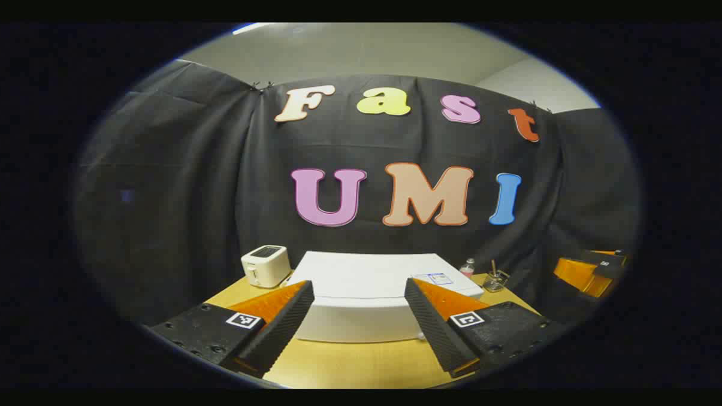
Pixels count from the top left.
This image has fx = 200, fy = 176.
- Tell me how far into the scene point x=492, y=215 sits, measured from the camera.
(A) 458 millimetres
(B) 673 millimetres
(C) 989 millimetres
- (B) 673 millimetres
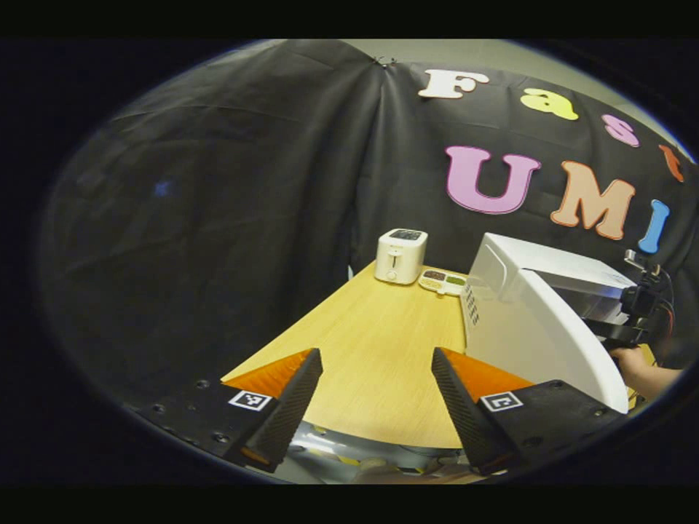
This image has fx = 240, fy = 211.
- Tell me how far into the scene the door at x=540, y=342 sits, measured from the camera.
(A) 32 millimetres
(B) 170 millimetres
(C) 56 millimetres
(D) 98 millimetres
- (B) 170 millimetres
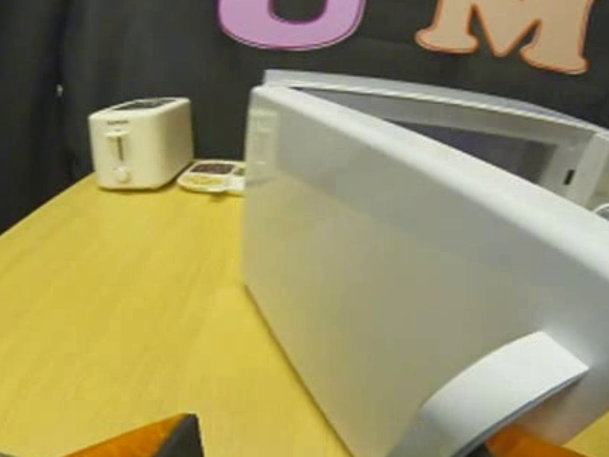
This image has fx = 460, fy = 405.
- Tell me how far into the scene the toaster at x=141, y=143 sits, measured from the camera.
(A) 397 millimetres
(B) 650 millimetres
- (B) 650 millimetres
